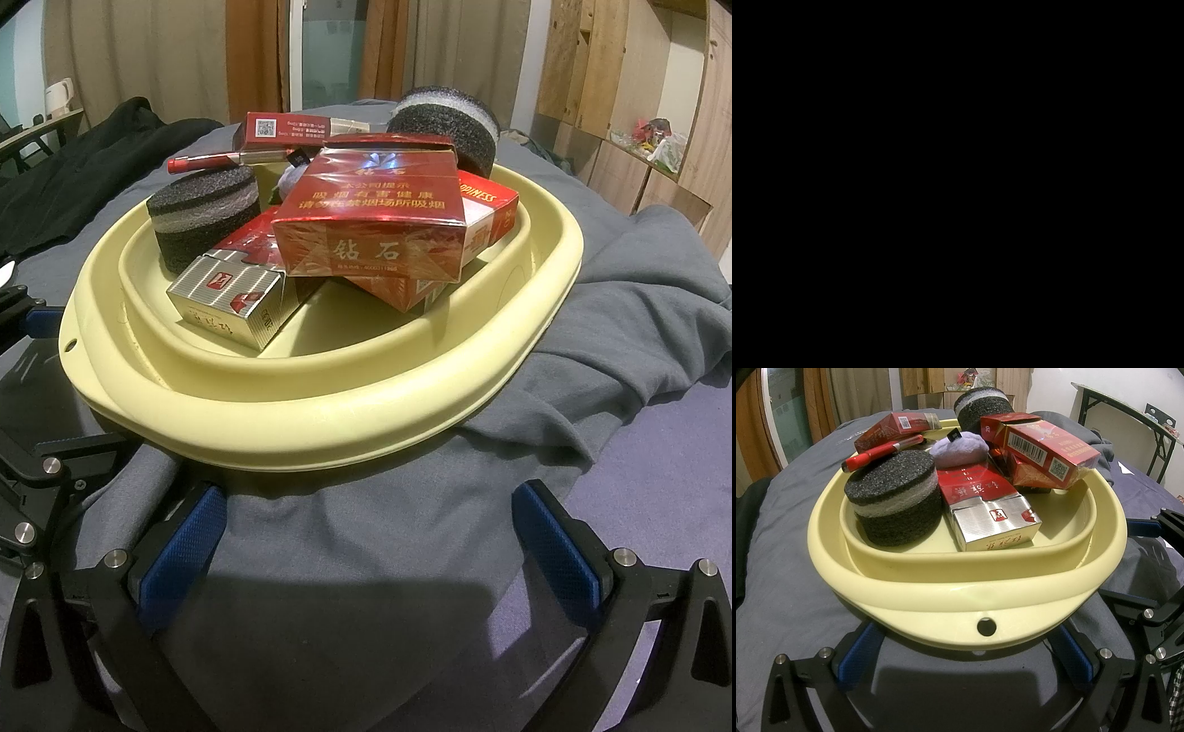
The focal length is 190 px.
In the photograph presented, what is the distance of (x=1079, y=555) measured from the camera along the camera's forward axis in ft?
0.347

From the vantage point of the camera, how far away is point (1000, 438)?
134mm

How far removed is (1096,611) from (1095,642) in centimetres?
1.9

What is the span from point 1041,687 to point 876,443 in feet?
0.708

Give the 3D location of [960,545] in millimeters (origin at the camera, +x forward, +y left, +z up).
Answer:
(132, -1, 3)

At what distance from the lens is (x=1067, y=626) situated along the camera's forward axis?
8.6 centimetres

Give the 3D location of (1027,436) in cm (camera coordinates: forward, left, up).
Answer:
(11.5, -4.8, 8.4)

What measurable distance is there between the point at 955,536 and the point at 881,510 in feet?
0.191

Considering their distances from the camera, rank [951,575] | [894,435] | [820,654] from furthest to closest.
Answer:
1. [894,435]
2. [951,575]
3. [820,654]

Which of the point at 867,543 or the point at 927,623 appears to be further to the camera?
the point at 867,543

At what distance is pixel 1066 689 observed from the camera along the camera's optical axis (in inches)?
2.93

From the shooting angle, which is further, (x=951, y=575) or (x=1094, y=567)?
(x=951, y=575)

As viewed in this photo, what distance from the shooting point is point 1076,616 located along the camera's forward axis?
93 mm

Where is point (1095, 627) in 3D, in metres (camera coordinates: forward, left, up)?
(0.086, -0.082, -0.045)

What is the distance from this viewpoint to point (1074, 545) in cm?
9.8

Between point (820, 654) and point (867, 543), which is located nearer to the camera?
point (820, 654)

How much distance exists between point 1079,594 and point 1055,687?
5.7cm

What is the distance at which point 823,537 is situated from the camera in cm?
10.8

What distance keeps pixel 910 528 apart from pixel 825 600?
85 mm

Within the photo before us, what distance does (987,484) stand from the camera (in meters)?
0.143

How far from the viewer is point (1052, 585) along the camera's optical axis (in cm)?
7.8

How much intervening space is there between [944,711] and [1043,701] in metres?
0.055

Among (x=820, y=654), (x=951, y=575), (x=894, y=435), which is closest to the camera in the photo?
(x=820, y=654)
